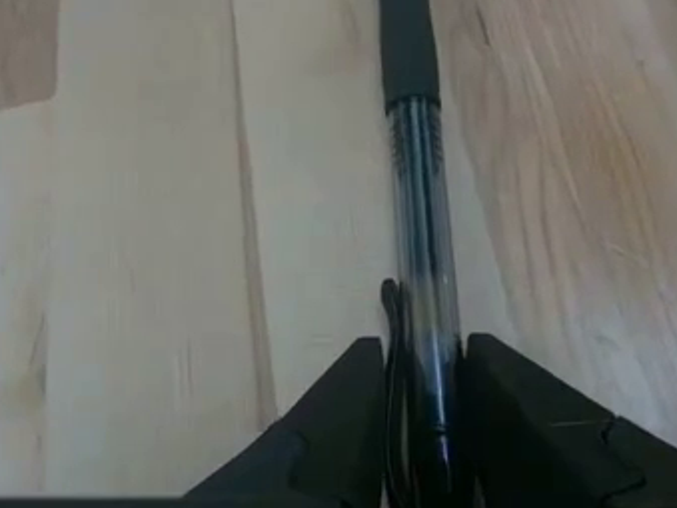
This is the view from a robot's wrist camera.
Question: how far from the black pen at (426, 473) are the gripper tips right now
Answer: 0.8 in

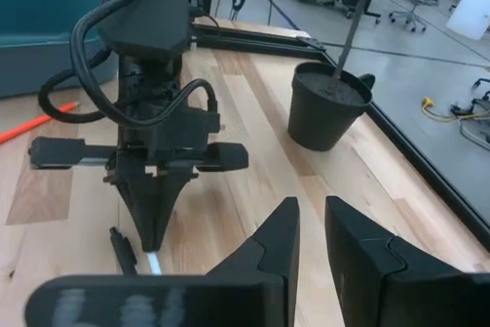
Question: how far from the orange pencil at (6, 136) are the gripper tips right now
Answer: 15.4 in

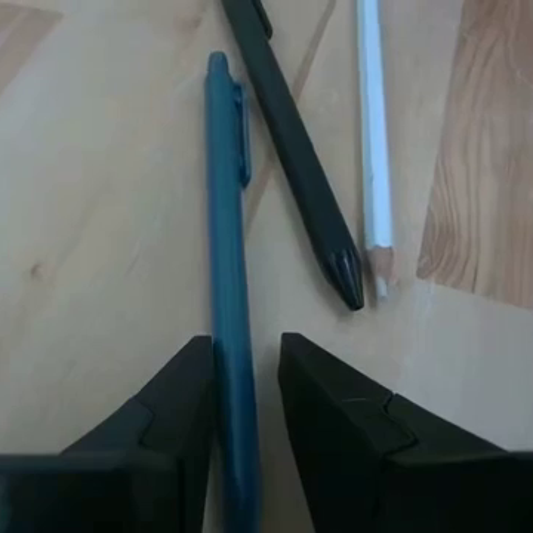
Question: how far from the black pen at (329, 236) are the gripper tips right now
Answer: 1.4 in

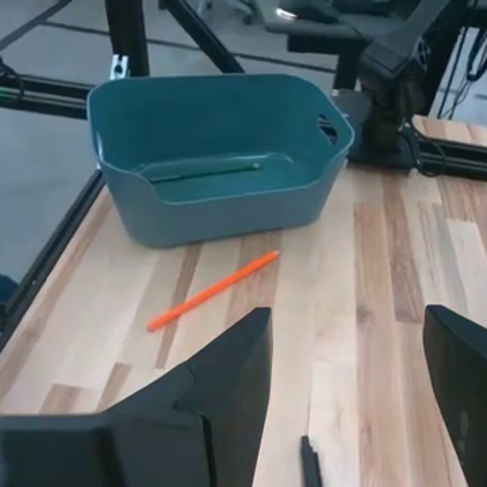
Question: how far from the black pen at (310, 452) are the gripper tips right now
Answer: 11.5 in

